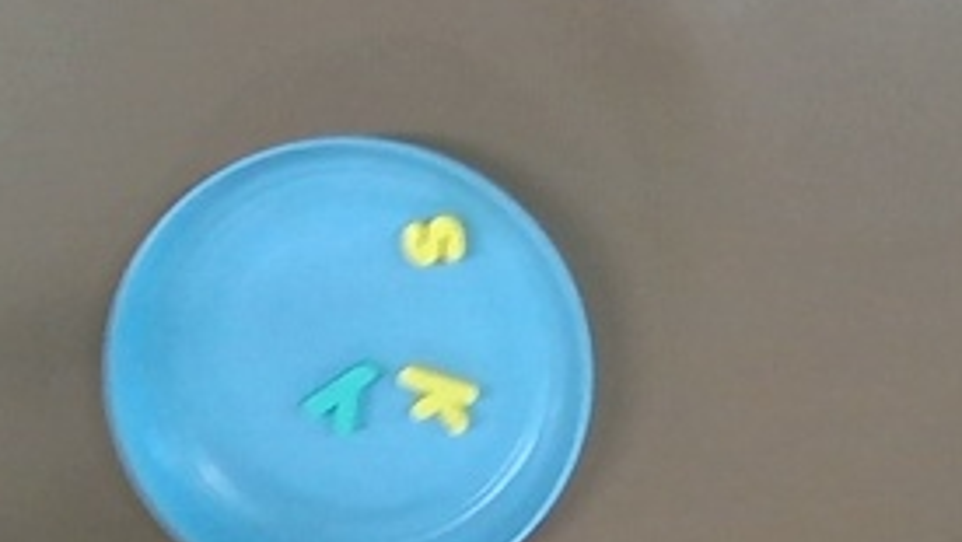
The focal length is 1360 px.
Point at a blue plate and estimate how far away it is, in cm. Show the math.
Pixel: (351, 365)
Edges: (106, 372), (592, 372)
Size in the image = 592 - 106 = 486 px
Actual size: about 19.9 cm
Distance from the camera = focal length * actual size / size in the image = 1360 * 19.9 / 486 = 55.7 cm
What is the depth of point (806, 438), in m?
0.588
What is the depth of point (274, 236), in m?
0.563
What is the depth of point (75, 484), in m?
0.584
